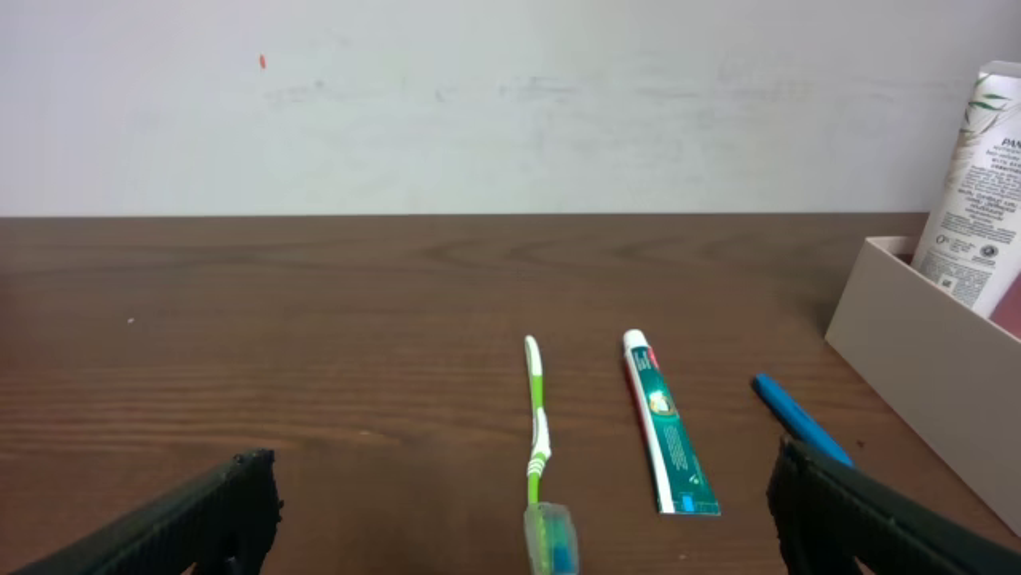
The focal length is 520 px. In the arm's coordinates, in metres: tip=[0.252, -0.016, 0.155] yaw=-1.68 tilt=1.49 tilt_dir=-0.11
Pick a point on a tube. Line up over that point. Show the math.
Tube: at (969, 246)
Going straight down, the gripper lands: below the image
Gap right in the image ≈ 0.286 m
Gap up in the image ≈ 0.226 m
Image right, in the arm's axes = (cos(yaw), sin(yaw)) = (cos(-1.68), sin(-1.68)) = (-0.109, -0.994)
Image up, in the arm's axes = (-sin(yaw), cos(yaw)) = (0.994, -0.109)
Move = gap right · image right + gap up · image up = 0.286 · (-0.109, -0.994) + 0.226 · (0.994, -0.109) = (0.193, -0.309) m
Goal = tip + move = (0.252, -0.016) + (0.193, -0.309) = (0.445, -0.325) m
Length of the move = √(0.193² + (-0.309)²) = 0.364 m
Lined up before moving (within 0.02 m)? 0.364 ≥ 0.02, so no
